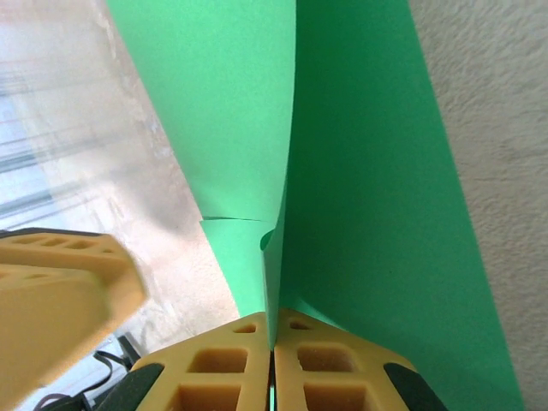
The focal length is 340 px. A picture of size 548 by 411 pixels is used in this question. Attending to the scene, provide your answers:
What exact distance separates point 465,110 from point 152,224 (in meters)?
0.172

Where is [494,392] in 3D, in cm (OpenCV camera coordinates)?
(4.3, 3.7, 6.5)

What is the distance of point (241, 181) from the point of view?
10.5 centimetres

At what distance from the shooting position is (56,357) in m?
0.086

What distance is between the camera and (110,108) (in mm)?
173

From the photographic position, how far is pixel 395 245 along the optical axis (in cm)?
7.0

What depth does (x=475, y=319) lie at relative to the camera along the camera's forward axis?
0.063 m

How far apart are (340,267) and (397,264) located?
0.055ft

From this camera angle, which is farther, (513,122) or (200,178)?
(200,178)

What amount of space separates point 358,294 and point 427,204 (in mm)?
32

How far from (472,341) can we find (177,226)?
0.423 ft

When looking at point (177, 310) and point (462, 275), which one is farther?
point (177, 310)

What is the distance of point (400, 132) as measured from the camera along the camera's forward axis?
60 millimetres

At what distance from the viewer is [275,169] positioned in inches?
3.55

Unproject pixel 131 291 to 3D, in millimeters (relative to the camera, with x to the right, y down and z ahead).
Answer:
(-48, 30, 114)

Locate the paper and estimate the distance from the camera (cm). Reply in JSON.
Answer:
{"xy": [369, 171], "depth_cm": 6.8}

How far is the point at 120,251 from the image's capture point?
0.393ft

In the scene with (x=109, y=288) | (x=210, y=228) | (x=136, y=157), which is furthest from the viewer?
(x=136, y=157)
